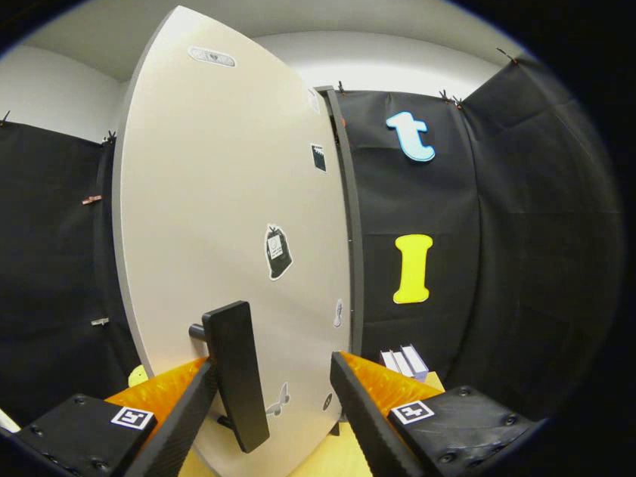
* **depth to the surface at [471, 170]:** 85.2 centimeters
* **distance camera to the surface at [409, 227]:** 88.7 centimeters
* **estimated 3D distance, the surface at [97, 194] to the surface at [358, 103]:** 128.1 centimeters
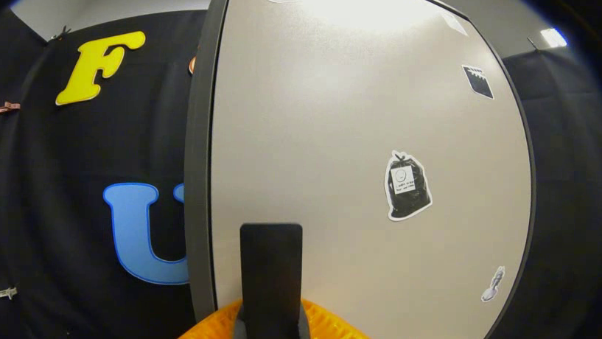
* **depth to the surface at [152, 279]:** 44.8 centimeters
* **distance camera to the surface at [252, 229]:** 10.0 centimeters
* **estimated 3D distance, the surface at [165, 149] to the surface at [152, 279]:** 37.6 centimeters
